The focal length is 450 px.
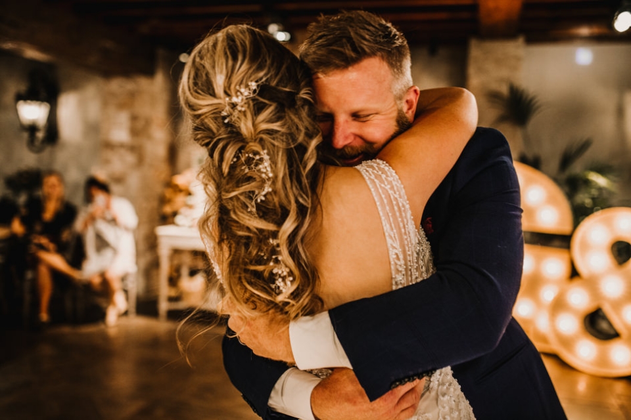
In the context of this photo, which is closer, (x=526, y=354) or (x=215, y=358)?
(x=526, y=354)

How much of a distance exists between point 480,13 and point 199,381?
4148mm

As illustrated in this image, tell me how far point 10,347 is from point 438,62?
571 cm

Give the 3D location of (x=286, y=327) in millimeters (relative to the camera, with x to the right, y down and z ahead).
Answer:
(-60, 247, 937)

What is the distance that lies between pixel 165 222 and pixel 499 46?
4.55m

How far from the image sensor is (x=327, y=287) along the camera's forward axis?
93cm

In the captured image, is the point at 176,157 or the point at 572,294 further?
the point at 176,157

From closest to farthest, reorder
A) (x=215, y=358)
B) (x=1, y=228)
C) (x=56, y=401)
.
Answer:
(x=56, y=401), (x=215, y=358), (x=1, y=228)

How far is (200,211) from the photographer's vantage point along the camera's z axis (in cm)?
502

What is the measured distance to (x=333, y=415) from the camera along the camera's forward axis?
0.97 meters

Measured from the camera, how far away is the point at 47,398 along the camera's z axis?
10.9 ft

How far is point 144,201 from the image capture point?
581 cm

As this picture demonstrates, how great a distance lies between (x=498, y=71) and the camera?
198 inches

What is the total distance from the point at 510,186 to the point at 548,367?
3.45 meters

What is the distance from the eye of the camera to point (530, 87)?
19.0 feet

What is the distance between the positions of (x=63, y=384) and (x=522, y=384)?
3.62 meters

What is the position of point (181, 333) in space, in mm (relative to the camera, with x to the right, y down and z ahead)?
(-1398, 1282, 4652)

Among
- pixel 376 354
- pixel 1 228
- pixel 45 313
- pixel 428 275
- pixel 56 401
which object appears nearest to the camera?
pixel 376 354

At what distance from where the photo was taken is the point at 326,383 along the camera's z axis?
3.25 feet

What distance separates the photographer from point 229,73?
863 mm

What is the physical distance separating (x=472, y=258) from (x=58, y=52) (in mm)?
4922

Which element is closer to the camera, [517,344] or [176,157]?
[517,344]

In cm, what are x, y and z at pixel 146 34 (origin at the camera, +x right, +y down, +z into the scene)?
(-211, -220, 559)
